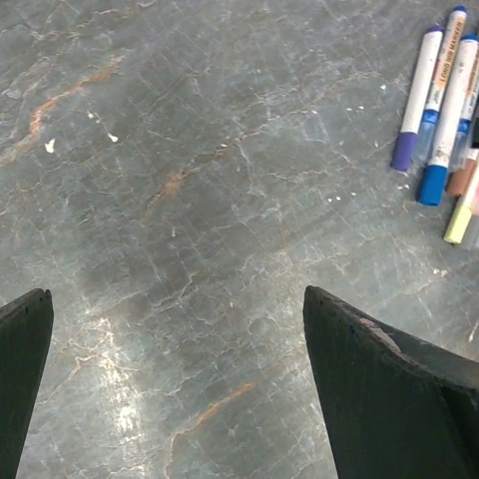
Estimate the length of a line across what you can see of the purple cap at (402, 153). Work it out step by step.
Physical span ≈ 3.1 cm
Edge pixels: (399, 169), (408, 131)
Span in pixels = √((408 − 399)² + (169 − 131)²) = 39 px
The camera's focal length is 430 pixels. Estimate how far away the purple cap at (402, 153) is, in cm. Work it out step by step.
Depth = focal length × physical span ÷ span in pixels = 430 × 3.1 ÷ 39 = 34.2 cm
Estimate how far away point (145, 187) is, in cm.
33.2
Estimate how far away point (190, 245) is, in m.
0.335
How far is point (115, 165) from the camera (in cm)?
33.0
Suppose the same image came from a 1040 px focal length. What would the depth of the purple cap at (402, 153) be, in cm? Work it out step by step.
Depth = focal length × physical span ÷ span in pixels = 1040 × 3.1 ÷ 39 = 82.7 cm
